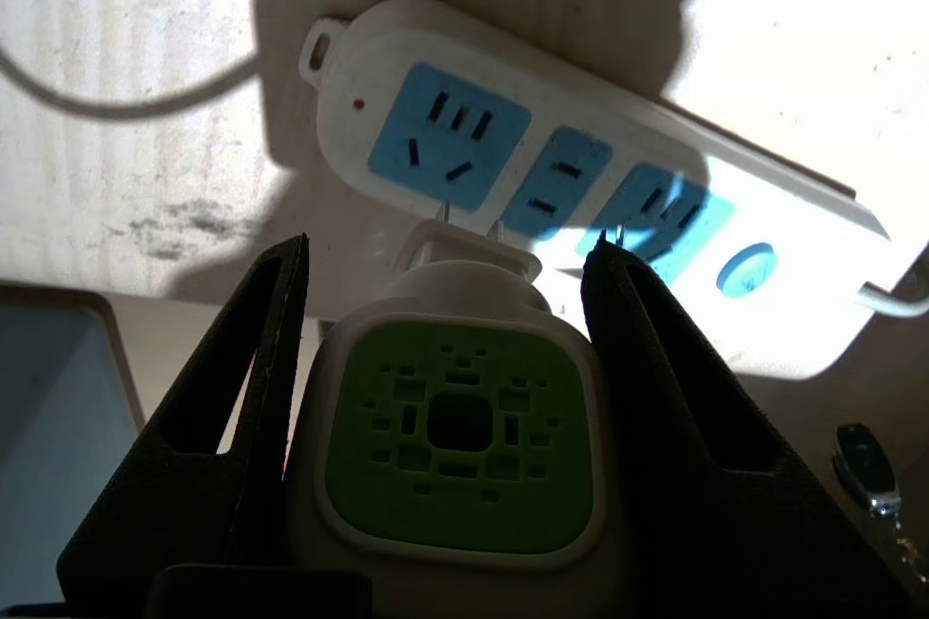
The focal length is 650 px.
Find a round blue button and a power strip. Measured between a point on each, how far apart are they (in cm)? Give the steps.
Round blue button: pixel (746, 271), depth ≈ 19.7 cm
Power strip: pixel (466, 123), depth ≈ 17.2 cm
Gap across the image ≈ 9.6 cm
Depth gap = 19.7 - 17.2 = 2.5 cm
Distance = sqrt(gap across the image^2 + depth gap^2) = sqrt(9.6^2 + 2.5^2) = 9.9 cm
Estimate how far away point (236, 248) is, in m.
0.236
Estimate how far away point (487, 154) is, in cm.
17.7
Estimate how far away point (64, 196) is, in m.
0.225
